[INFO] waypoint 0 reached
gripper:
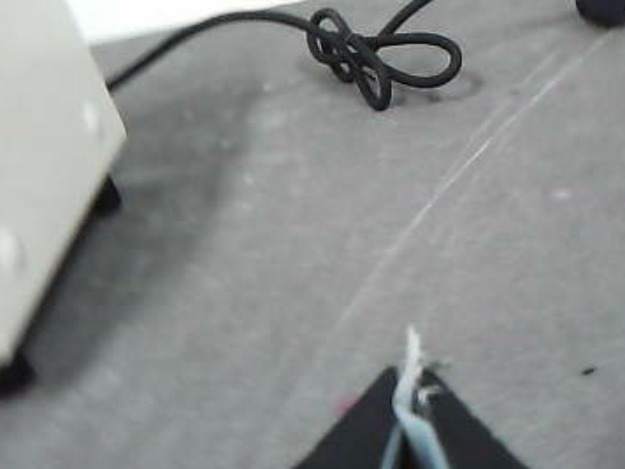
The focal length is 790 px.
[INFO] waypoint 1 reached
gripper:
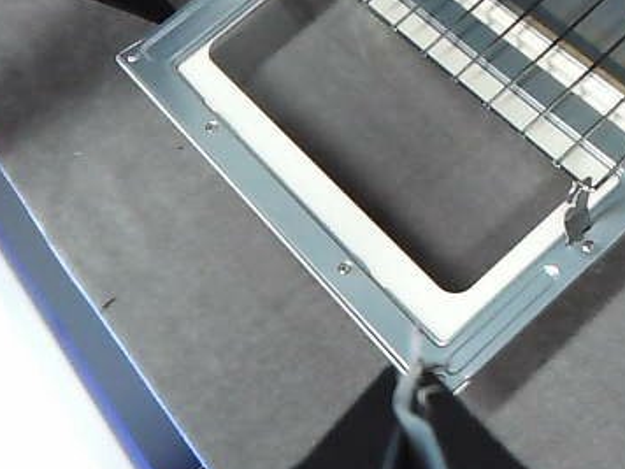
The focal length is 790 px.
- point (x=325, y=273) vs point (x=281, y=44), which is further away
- point (x=281, y=44)
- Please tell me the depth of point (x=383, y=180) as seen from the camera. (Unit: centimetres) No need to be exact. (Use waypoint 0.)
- ~43 cm
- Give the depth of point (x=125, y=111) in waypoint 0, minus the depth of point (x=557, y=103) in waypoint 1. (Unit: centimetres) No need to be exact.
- 21 cm
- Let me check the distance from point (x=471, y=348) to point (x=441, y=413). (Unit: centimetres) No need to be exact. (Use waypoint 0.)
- ~20 cm
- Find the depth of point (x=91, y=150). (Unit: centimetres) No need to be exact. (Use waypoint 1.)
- ~53 cm
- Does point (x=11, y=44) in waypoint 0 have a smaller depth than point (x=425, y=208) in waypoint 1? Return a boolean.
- true
